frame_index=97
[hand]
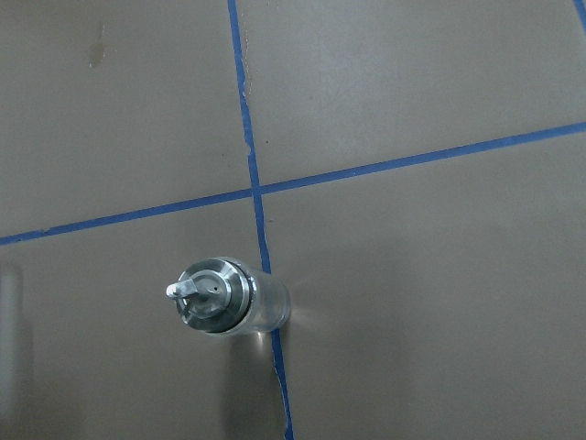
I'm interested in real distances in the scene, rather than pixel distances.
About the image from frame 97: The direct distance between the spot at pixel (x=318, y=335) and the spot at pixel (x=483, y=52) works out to 37.0cm.
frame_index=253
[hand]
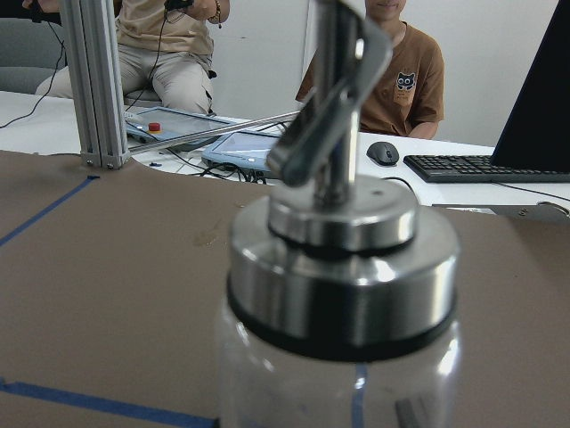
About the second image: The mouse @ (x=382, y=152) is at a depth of 104.7cm.
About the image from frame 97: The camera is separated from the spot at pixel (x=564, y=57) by 47.1cm.
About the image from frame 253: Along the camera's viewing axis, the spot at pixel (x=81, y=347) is 33.6cm out.
